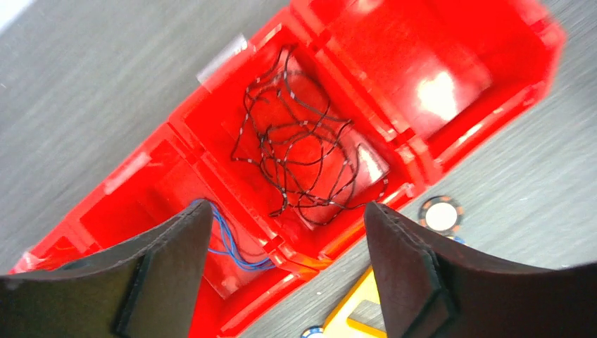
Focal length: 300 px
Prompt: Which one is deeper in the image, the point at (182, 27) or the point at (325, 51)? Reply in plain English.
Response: Comparing the point at (182, 27) and the point at (325, 51), the more distant object is the point at (182, 27).

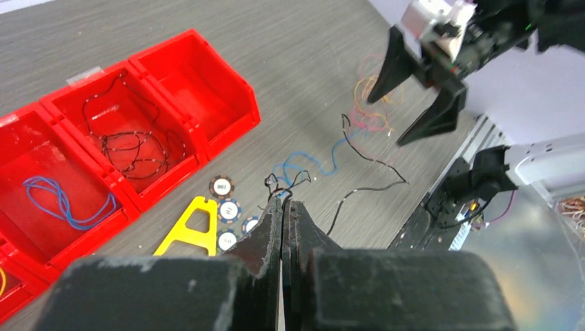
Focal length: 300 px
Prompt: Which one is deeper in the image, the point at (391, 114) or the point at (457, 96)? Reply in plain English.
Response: Comparing the point at (391, 114) and the point at (457, 96), the more distant object is the point at (391, 114).

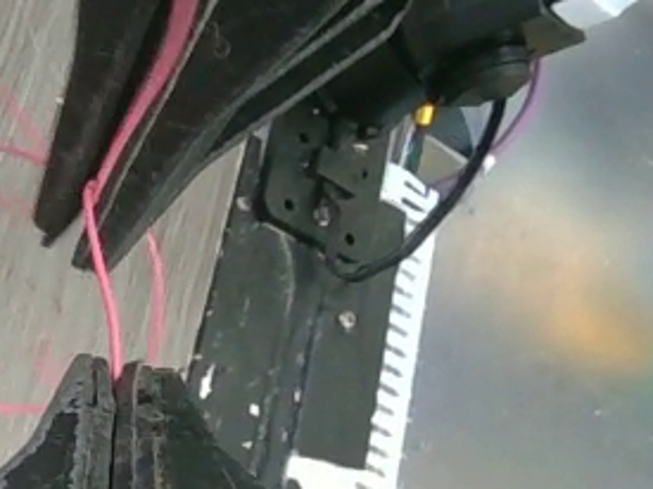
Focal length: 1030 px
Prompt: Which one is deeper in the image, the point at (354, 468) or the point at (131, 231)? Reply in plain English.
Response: Comparing the point at (354, 468) and the point at (131, 231), the more distant object is the point at (354, 468).

